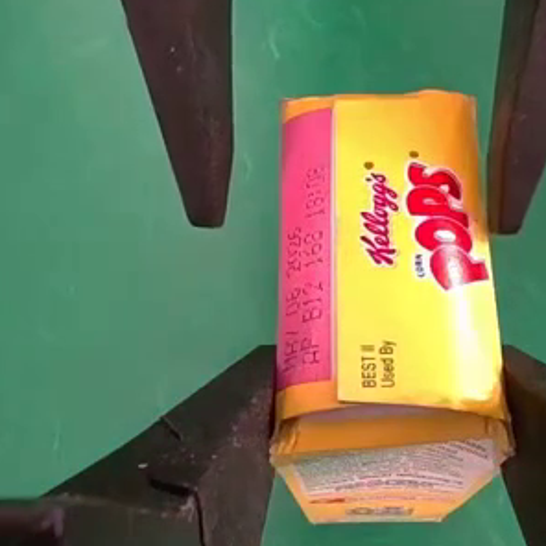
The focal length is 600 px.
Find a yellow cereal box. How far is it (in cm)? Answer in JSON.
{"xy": [391, 445], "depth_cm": 9.3}
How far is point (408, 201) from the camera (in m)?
0.10
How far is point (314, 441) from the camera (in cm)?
9.3
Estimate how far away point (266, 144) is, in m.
0.28
